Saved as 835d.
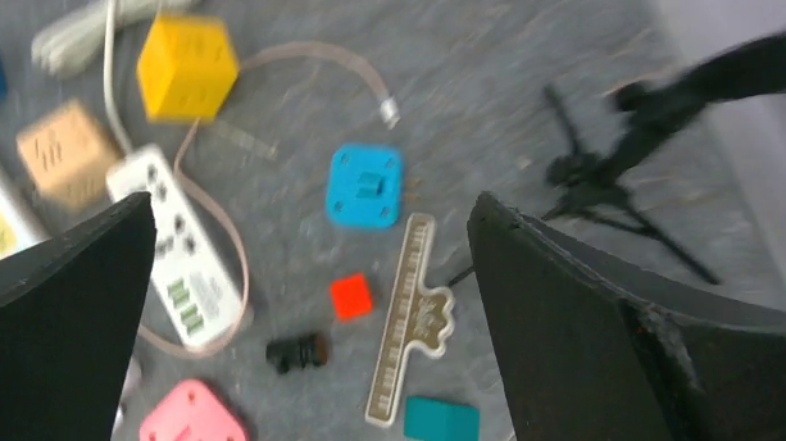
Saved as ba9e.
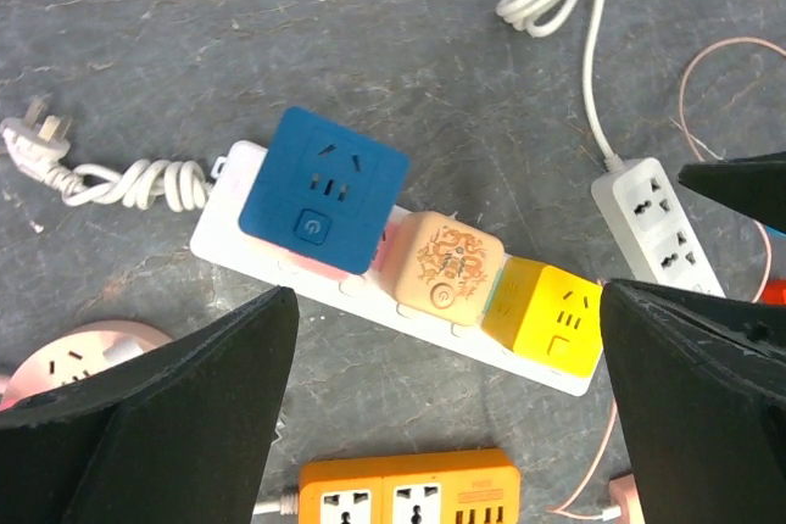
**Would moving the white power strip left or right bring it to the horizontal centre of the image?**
right

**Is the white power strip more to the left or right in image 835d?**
left

